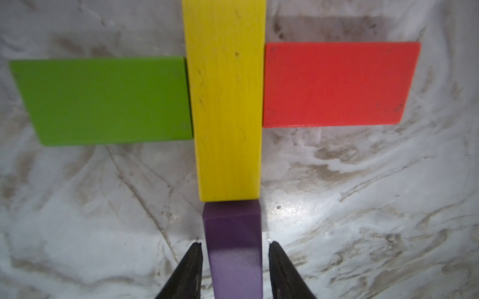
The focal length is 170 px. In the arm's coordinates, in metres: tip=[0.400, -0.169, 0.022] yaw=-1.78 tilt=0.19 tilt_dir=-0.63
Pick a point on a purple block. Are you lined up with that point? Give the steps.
Purple block: at (233, 233)
Going straight down, the gripper lands at: (236, 250)
Error right in the image ≈ -0.002 m
Error up in the image ≈ 0.017 m
Image right, in the arm's axes = (cos(yaw), sin(yaw)) = (cos(-1.78), sin(-1.78)) = (-0.208, -0.978)
Image up, in the arm's axes = (-sin(yaw), cos(yaw)) = (0.978, -0.208)
Move = error right * image right + error up * image up = -0.002 * (-0.208, -0.978) + 0.017 * (0.978, -0.208) = (0.017, -0.002) m
New position = tip + move = (0.400, -0.169) + (0.017, -0.002) = (0.417, -0.171) m
Length of the move = sqrt(0.017^2 + (-0.002)^2) = 0.017 m
Lined up (within 0.02 m)? 0.017 < 0.02, so yes
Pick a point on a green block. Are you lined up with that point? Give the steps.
Green block: at (103, 100)
Going straight down, the gripper lands at: (236, 250)
Error right in the image ≈ -0.050 m
Error up in the image ≈ 0.076 m
Image right, in the arm's axes = (cos(yaw), sin(yaw)) = (cos(-1.78), sin(-1.78)) = (-0.208, -0.978)
Image up, in the arm's axes = (-sin(yaw), cos(yaw)) = (0.978, -0.208)
Move = error right * image right + error up * image up = -0.050 * (-0.208, -0.978) + 0.076 * (0.978, -0.208) = (0.085, 0.033) m
New position = tip + move = (0.400, -0.169) + (0.085, 0.033) = (0.485, -0.136) m
Length of the move = sqrt(0.085^2 + 0.033^2) = 0.091 m
Lined up (within 0.02 m)? 0.091 >= 0.02, so no
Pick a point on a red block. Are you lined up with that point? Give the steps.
Red block: at (336, 85)
Going straight down, the gripper lands at: (236, 250)
Error right in the image ≈ 0.040 m
Error up in the image ≈ 0.081 m
Image right, in the arm's axes = (cos(yaw), sin(yaw)) = (cos(-1.78), sin(-1.78)) = (-0.208, -0.978)
Image up, in the arm's axes = (-sin(yaw), cos(yaw)) = (0.978, -0.208)
Move = error right * image right + error up * image up = 0.040 * (-0.208, -0.978) + 0.081 * (0.978, -0.208) = (0.071, -0.056) m
New position = tip + move = (0.400, -0.169) + (0.071, -0.056) = (0.471, -0.225) m
Length of the move = sqrt(0.071^2 + (-0.056)^2) = 0.090 m
Lined up (within 0.02 m)? 0.090 >= 0.02, so no
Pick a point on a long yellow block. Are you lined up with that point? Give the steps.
Long yellow block: at (225, 103)
Going straight down, the gripper lands at: (236, 250)
Error right in the image ≈ -0.004 m
Error up in the image ≈ 0.075 m
Image right, in the arm's axes = (cos(yaw), sin(yaw)) = (cos(-1.78), sin(-1.78)) = (-0.208, -0.978)
Image up, in the arm's axes = (-sin(yaw), cos(yaw)) = (0.978, -0.208)
Move = error right * image right + error up * image up = -0.004 * (-0.208, -0.978) + 0.075 * (0.978, -0.208) = (0.074, -0.012) m
New position = tip + move = (0.400, -0.169) + (0.074, -0.012) = (0.474, -0.181) m
Length of the move = sqrt(0.074^2 + (-0.012)^2) = 0.075 m
Lined up (within 0.02 m)? 0.075 >= 0.02, so no
